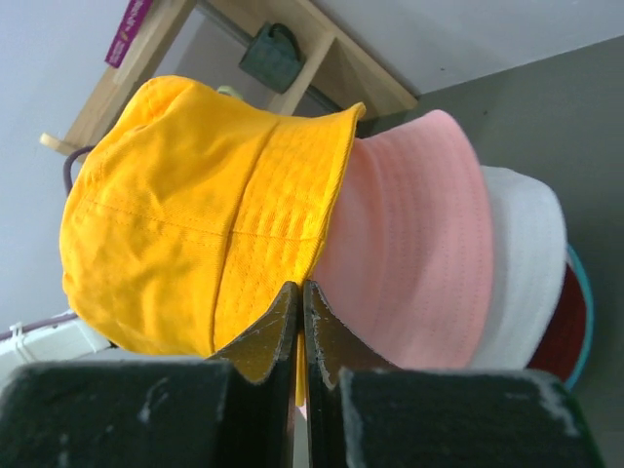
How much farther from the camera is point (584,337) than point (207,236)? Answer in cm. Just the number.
6.8
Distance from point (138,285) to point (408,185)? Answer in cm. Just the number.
13.6
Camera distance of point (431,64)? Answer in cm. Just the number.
63.6
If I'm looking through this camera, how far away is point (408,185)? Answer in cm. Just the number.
19.5
